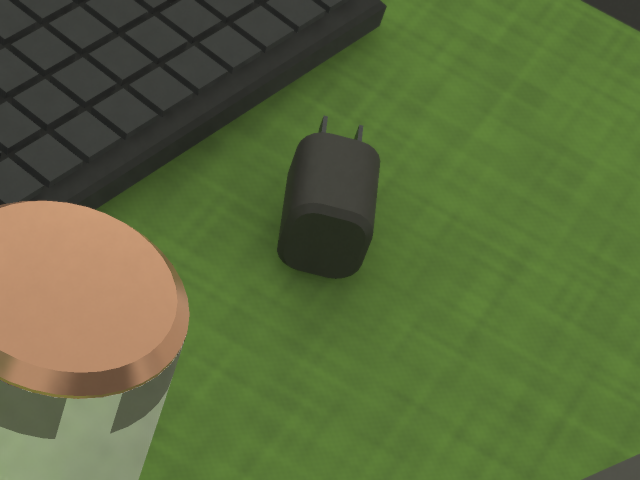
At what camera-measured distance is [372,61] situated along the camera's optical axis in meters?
0.878

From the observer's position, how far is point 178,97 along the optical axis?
2.657 feet

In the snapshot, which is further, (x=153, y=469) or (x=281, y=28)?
(x=281, y=28)

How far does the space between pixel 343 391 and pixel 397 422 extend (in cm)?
2.0

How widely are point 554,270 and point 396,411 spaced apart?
9.8cm

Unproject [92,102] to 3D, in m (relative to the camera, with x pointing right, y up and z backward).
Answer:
(-0.077, 0.047, -0.800)

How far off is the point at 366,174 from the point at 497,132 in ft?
0.322

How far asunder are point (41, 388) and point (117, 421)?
0.083ft

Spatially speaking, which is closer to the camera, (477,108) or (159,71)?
(159,71)

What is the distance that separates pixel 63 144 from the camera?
30.81 inches

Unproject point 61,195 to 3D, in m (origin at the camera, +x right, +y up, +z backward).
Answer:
(-0.084, 0.014, -0.766)

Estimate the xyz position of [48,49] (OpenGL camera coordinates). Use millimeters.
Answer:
(-93, 65, -810)

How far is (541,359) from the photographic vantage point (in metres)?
0.792

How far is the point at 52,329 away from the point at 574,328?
275 millimetres

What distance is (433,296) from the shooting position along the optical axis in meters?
0.799

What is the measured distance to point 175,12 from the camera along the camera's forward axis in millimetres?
841

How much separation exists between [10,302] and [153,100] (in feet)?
0.770

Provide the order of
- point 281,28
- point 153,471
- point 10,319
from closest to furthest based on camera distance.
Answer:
point 10,319, point 153,471, point 281,28

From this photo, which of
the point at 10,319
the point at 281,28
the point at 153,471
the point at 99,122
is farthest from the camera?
the point at 281,28

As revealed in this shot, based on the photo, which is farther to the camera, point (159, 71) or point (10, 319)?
point (159, 71)

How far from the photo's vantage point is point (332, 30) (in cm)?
86.2

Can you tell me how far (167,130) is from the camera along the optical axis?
0.801m

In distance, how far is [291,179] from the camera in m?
0.791
